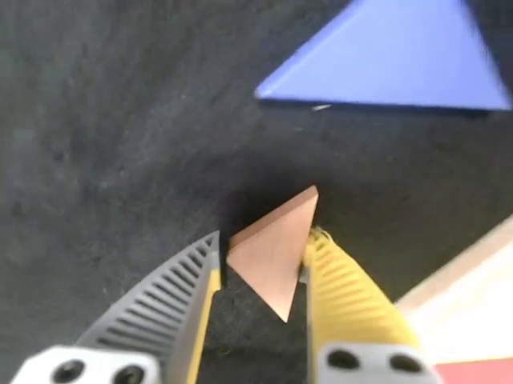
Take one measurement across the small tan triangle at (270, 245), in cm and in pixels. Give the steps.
Actual span ≈ 2.3 cm
Endpoints: (232, 236), (302, 254)
Apparent span = √((302 − 232)² + (254 − 236)²) = 72 px
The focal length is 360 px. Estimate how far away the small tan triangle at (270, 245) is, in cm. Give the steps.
Distance = focal length × actual span ÷ apparent span = 360 × 2.3 ÷ 72 = 11.5 cm
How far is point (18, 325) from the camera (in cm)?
14.9
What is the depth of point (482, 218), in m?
0.121
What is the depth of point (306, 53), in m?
0.093
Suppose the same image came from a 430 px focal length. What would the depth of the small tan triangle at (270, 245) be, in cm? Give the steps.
Distance = focal length × actual span ÷ apparent span = 430 × 2.3 ÷ 72 = 13.7 cm
